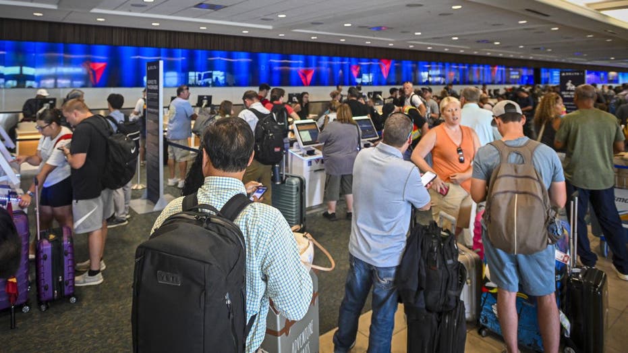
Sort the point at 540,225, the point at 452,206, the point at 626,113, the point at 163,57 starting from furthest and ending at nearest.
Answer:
the point at 163,57
the point at 626,113
the point at 452,206
the point at 540,225

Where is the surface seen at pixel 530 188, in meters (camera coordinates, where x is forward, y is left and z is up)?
(2.27, -1.07, -0.06)

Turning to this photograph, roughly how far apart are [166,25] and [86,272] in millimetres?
7489

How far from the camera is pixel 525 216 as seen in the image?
2.26m

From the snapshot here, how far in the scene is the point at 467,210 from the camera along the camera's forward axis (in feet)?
11.5

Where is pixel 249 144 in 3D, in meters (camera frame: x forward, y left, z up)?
(1.45, 0.20, 0.10)

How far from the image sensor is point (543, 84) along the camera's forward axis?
88.1 feet

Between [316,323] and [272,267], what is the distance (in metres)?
1.20

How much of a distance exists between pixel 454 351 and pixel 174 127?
574cm

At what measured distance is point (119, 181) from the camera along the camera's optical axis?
145 inches

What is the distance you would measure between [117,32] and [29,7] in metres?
2.95

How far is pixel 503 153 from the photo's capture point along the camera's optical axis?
2.37 metres

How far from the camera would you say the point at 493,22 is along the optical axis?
9.62 metres

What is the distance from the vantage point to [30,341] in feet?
9.61

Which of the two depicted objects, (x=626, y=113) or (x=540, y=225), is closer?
(x=540, y=225)

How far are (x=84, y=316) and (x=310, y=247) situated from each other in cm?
201

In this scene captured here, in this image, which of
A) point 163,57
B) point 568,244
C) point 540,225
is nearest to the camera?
point 540,225

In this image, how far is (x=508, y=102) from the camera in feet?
8.49

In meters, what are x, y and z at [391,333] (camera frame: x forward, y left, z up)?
(2.46, -0.42, -0.84)

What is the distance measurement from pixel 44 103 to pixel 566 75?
928 centimetres

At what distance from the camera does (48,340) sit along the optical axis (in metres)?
2.95

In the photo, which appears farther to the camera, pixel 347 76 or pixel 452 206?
pixel 347 76

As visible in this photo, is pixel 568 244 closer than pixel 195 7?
Yes
